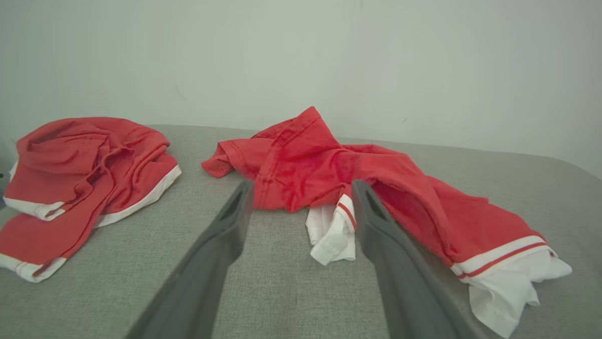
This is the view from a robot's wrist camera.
Looking through the camera, the garment at pixel (378, 167) is about 24 cm away.
Looking through the camera, the spot at pixel (256, 249) is about 23 cm away.
Looking through the camera, the spot at pixel (204, 97) is about 58 cm away.
